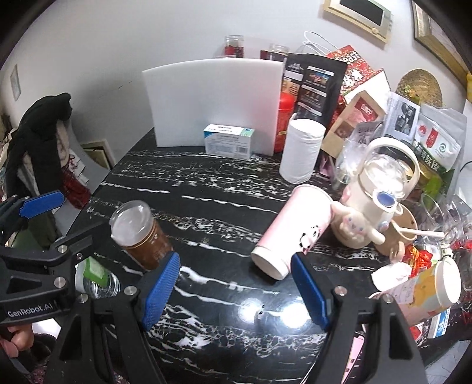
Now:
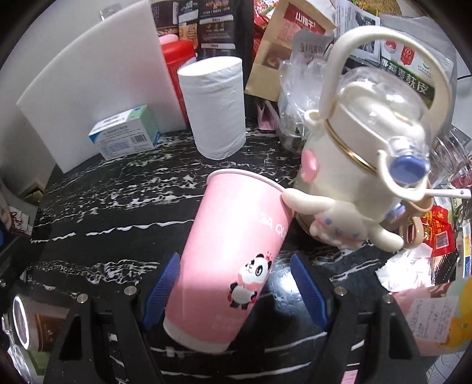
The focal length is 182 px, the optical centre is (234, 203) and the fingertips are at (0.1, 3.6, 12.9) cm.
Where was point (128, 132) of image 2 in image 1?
[236, 142]
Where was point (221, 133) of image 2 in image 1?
[300, 167]
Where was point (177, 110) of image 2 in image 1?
[272, 142]
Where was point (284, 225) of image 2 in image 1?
[328, 219]
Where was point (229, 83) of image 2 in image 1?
[316, 141]
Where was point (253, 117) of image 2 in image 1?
[317, 164]
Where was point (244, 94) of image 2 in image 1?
[319, 148]
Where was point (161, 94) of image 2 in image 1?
[266, 127]
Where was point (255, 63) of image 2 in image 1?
[330, 130]
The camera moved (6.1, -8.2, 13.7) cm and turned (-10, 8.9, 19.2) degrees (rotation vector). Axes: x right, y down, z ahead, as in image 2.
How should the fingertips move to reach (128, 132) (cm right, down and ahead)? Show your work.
Match in image 1: (236, 142)
Lens distortion: too large to triangulate
Estimated depth ≈ 25.2 cm
Right of the camera ≈ -18.0 cm
Down from the camera ≈ -12.0 cm
Offset = (right, down, depth) - fingertips = (-18.0, -12.0, 25.2) - (0.1, 3.6, 12.9) = (-18.1, -15.6, 12.3) cm
Between the fingers? no
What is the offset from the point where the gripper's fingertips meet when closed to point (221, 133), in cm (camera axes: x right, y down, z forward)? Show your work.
Match in image 1: (300, 167)
Lens distortion: too large to triangulate
Estimated depth ≈ 22.9 cm
Right of the camera ≈ -1.8 cm
Down from the camera ≈ -9.3 cm
Offset = (right, down, depth) - fingertips = (-1.8, -9.3, 22.9) - (0.1, 3.6, 12.9) = (-1.9, -12.9, 10.0) cm
Between the fingers? no
